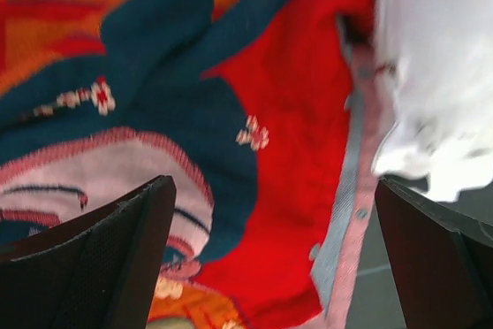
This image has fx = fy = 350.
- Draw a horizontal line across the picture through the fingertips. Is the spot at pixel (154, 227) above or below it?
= below
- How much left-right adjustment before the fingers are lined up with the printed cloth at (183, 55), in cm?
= left: 6.6
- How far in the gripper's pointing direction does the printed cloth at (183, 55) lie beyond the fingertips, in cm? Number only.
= 12.3
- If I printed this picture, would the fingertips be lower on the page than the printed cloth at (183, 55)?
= yes
